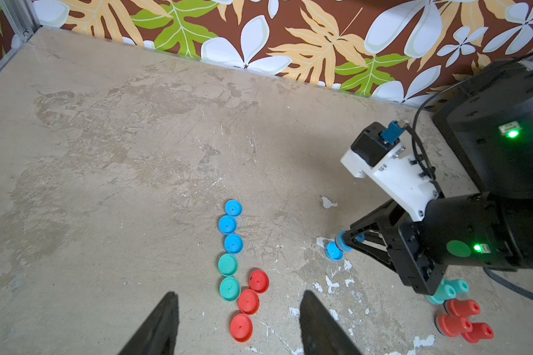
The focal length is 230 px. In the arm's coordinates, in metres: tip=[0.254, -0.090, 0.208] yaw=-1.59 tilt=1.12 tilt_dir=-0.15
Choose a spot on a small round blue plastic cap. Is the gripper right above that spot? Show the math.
Small round blue plastic cap: at (234, 243)
Going straight down, the gripper lands at: (196, 334)
Offset right in the image ≈ 0.040 m
Offset up in the image ≈ 0.099 m
Image right, in the arm's axes = (cos(yaw), sin(yaw)) = (cos(-1.59), sin(-1.59)) = (-0.019, -1.000)
Image up, in the arm's axes = (-sin(yaw), cos(yaw)) = (1.000, -0.019)
Move = offset right * image right + offset up * image up = 0.040 * (-0.019, -1.000) + 0.099 * (1.000, -0.019) = (0.098, -0.042) m
Target = tip + move = (0.254, -0.090) + (0.098, -0.042) = (0.352, -0.132) m
Length of the move = sqrt(0.098^2 + (-0.042)^2) = 0.107 m
Lined up (within 0.02 m)? 0.107 >= 0.02, so no
